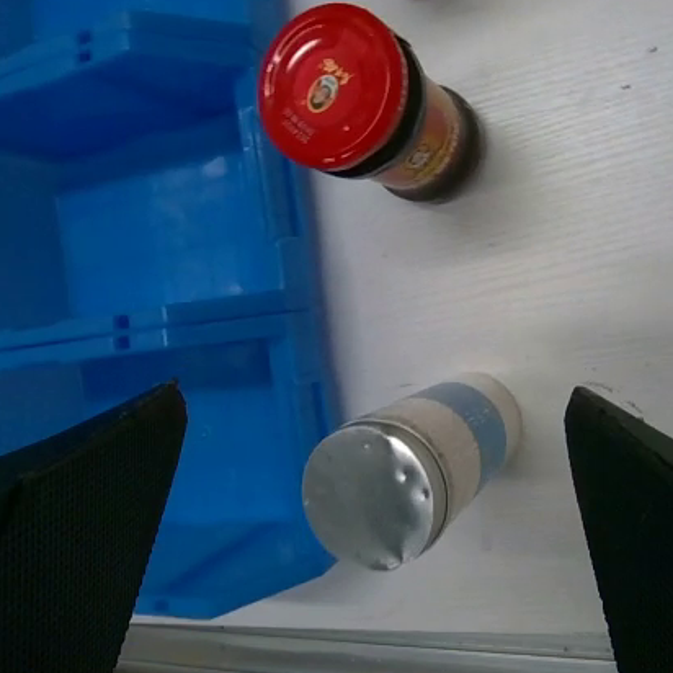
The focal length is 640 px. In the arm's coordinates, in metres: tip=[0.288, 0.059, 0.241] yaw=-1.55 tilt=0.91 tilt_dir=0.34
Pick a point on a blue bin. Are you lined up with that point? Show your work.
Blue bin: at (234, 544)
Spot straight below the gripper: (545, 339)
Error right in the image: about -0.185 m
Error up in the image: about -0.133 m
Image right, in the arm's axes = (cos(yaw), sin(yaw)) = (cos(-1.55), sin(-1.55)) = (0.021, -1.000)
Image up, in the arm's axes = (-sin(yaw), cos(yaw)) = (1.000, 0.021)
Move = error right * image right + error up * image up = -0.185 * (0.021, -1.000) + (-0.133) * (1.000, 0.021) = (-0.137, 0.182) m
Target = tip + move = (0.288, 0.059) + (-0.137, 0.182) = (0.151, 0.241) m
Distance to move = sqrt((-0.137)^2 + 0.182^2) = 0.228 m
Lined up (within 0.02 m)? 0.228 >= 0.02, so no
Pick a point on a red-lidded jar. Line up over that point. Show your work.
Red-lidded jar: at (352, 106)
Spot straight below the gripper: (545, 339)
Error right in the image: about -0.054 m
Error up in the image: about 0.099 m
Image right, in the arm's axes = (cos(yaw), sin(yaw)) = (cos(-1.55), sin(-1.55)) = (0.021, -1.000)
Image up, in the arm's axes = (-sin(yaw), cos(yaw)) = (1.000, 0.021)
Move = error right * image right + error up * image up = -0.054 * (0.021, -1.000) + 0.099 * (1.000, 0.021) = (0.098, 0.056) m
Target = tip + move = (0.288, 0.059) + (0.098, 0.056) = (0.386, 0.115) m
Distance to move = sqrt(0.098^2 + 0.056^2) = 0.113 m
Lined up before the move (within 0.02 m)? 0.113 >= 0.02, so no
